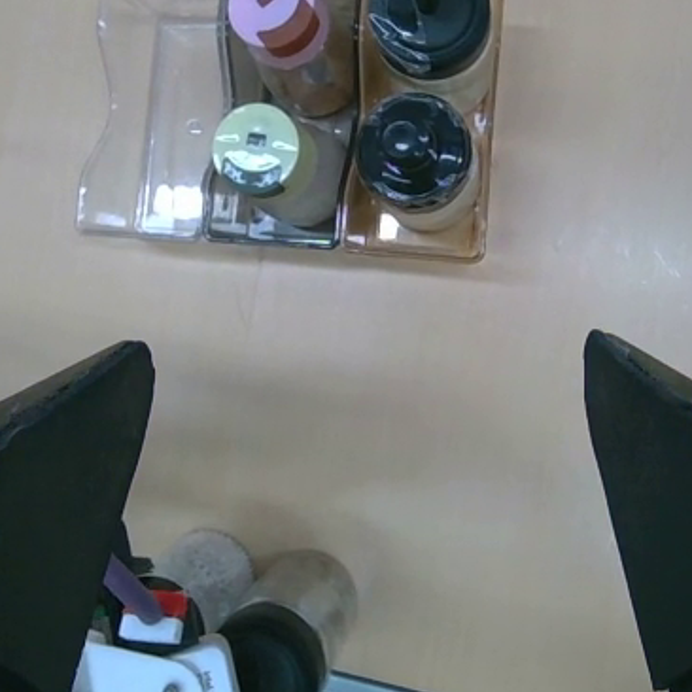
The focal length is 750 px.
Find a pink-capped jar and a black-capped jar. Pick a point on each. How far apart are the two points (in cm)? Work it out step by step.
Pink-capped jar: at (301, 50), depth ≈ 39.7 cm
Black-capped jar: at (432, 8), depth ≈ 36.3 cm
Difference in the image plane ≈ 6.8 cm
Depth difference = 39.7 - 36.3 = 3.4 cm
Distance = √(difference in the image plane² + depth difference²) = √(6.8² + 3.4²) = 7.6 cm
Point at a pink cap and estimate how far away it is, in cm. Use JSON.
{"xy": [276, 8], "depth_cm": 38.3}
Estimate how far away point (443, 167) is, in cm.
35.7
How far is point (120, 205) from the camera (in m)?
0.506
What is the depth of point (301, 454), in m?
0.477
